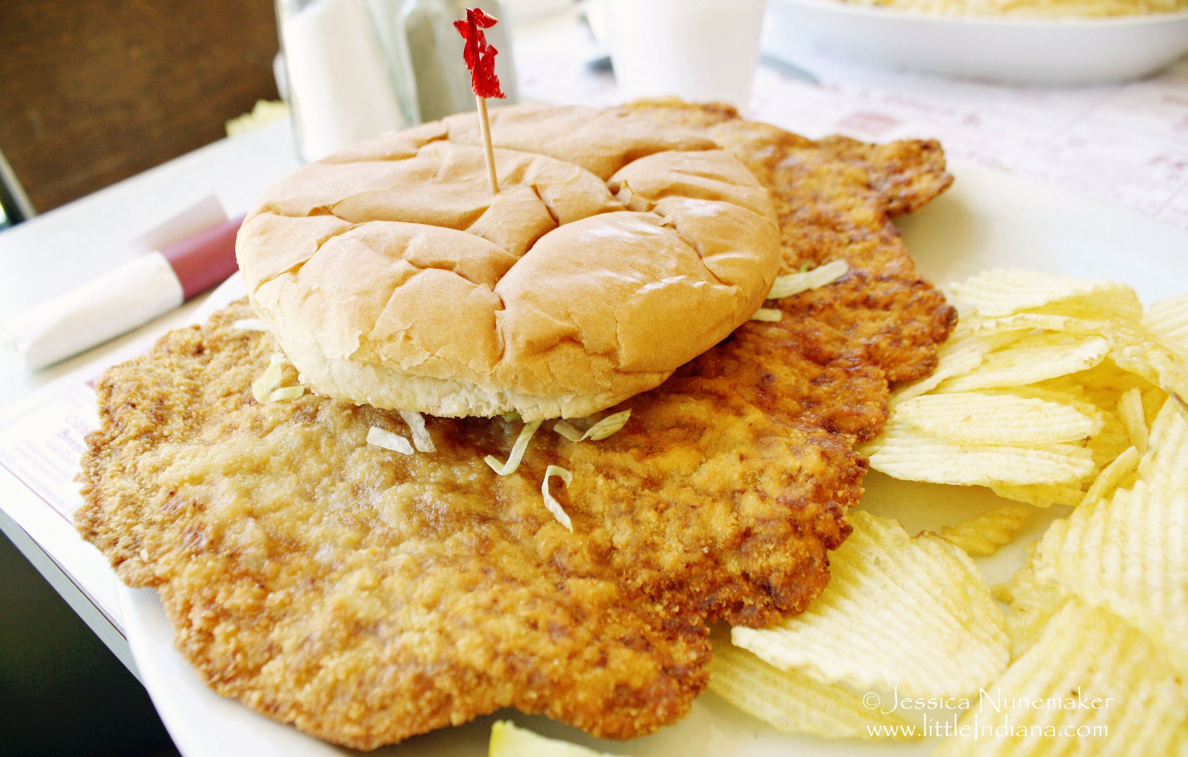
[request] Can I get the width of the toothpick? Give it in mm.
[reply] About 2 millimetres.
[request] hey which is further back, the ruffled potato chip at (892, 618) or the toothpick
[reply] The toothpick.
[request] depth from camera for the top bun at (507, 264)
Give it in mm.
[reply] About 178 millimetres.
